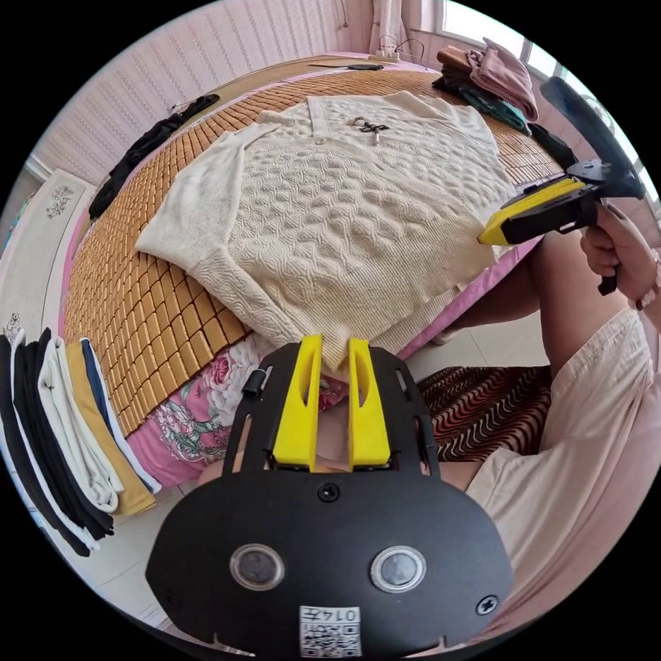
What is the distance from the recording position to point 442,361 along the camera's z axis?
0.77 m

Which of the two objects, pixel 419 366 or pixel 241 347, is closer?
pixel 241 347

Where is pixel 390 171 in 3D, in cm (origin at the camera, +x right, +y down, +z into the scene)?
(8.4, -22.9, 22.4)

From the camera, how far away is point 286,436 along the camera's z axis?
6.6cm

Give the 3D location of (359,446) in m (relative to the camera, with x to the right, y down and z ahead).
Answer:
(0.010, 0.041, 0.063)

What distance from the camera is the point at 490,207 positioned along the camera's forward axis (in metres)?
0.21

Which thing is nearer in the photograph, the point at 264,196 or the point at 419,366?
the point at 264,196

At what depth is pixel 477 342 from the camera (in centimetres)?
76.4

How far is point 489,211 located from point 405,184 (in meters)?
0.14

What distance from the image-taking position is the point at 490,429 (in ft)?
0.81

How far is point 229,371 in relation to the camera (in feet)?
0.71

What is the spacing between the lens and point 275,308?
0.638ft

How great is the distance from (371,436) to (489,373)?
52.2 centimetres

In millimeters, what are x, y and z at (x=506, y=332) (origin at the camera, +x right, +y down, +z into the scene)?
(882, 3, 758)

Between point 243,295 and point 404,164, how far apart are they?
0.973ft

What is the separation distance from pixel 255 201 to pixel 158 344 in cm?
25.3

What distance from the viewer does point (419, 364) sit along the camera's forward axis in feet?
2.60

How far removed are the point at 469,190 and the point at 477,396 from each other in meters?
0.41

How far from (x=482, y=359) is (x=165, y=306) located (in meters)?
1.08

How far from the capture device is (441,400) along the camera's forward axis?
0.46 meters
